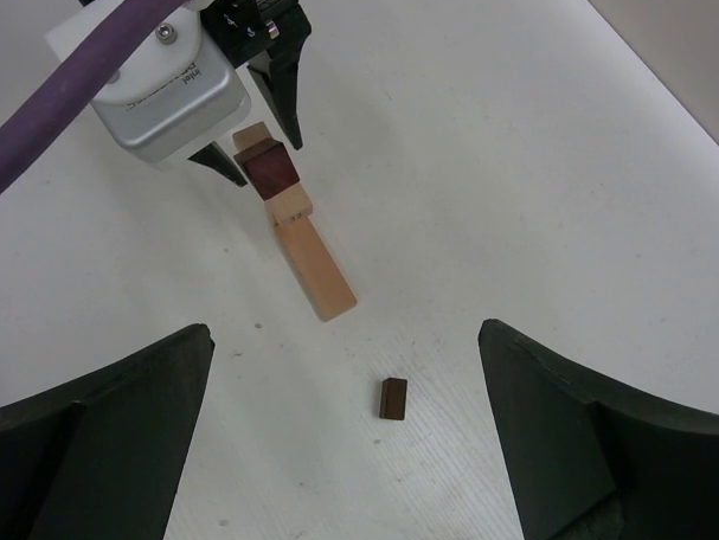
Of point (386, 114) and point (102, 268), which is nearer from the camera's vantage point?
point (102, 268)

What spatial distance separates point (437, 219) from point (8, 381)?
0.363 m

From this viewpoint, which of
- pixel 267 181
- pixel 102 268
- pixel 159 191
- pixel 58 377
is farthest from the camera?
pixel 159 191

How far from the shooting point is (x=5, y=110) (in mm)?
410

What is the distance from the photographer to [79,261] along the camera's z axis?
0.377m

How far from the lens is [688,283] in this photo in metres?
0.425

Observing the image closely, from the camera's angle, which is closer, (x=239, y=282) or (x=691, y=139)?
(x=239, y=282)

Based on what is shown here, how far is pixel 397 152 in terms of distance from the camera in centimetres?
43.7

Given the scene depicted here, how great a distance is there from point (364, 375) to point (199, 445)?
0.133 metres

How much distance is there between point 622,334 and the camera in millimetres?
404

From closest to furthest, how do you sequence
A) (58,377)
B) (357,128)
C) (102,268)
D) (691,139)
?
(58,377) → (102,268) → (357,128) → (691,139)

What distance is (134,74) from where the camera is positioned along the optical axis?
5.24 inches

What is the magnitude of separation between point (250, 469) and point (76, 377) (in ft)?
0.489

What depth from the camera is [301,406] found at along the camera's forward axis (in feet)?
1.180

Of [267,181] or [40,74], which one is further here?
[40,74]

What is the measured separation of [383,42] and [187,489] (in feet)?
1.445

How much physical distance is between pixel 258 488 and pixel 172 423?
0.828 feet

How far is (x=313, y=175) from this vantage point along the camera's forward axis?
1.382 ft

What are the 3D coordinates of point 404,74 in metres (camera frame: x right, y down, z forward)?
(0.045, -0.195, 0.465)

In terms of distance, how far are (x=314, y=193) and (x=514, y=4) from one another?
12.60 inches

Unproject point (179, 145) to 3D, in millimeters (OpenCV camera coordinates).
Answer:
(-58, -40, 150)

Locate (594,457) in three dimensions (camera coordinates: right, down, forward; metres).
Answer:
(0.039, 0.031, 0.077)

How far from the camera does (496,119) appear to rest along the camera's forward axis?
0.459 metres
